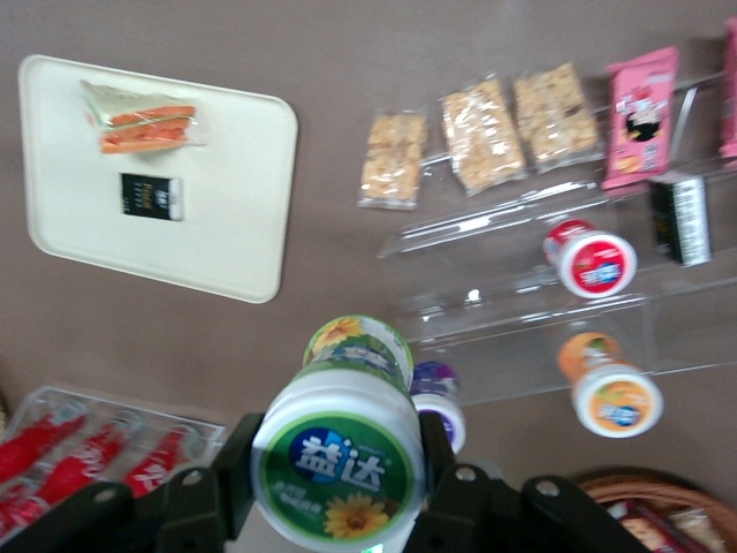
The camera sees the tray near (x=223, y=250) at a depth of 600 millimeters.
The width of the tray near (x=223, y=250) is 270 millimeters.
